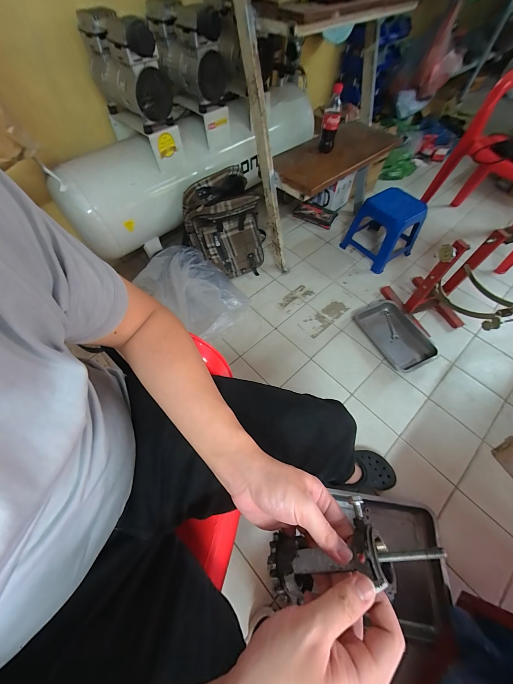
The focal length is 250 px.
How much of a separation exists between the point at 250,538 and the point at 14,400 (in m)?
0.764

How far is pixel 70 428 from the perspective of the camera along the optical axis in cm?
20.3

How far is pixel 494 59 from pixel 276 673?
119.21 inches

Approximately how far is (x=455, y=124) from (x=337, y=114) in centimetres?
128.7

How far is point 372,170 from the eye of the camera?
1.377m

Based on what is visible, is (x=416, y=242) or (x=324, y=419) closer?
(x=324, y=419)

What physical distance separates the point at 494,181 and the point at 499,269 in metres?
0.623

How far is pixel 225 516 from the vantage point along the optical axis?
43.9cm

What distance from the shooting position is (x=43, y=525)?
8.69 inches

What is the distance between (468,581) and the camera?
2.107ft

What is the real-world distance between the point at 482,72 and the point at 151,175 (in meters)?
2.441

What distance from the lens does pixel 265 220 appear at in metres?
1.344

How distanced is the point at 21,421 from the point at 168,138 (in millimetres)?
988

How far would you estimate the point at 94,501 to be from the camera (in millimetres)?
257

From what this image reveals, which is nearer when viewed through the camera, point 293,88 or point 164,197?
point 164,197

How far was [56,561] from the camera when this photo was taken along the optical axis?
0.226 m

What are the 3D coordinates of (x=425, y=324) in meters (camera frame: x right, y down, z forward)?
(0.691, -0.069, 1.037)

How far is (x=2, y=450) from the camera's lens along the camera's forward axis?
160 millimetres

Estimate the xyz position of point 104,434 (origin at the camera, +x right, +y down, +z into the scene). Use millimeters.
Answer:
(-169, 103, 283)

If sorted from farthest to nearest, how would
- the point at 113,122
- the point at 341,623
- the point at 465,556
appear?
1. the point at 113,122
2. the point at 465,556
3. the point at 341,623

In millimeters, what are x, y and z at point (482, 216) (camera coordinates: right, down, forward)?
(1076, -599, 1210)

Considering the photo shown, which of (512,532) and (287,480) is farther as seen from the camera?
(512,532)

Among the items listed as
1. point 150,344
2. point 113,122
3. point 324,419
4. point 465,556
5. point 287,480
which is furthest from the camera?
point 113,122
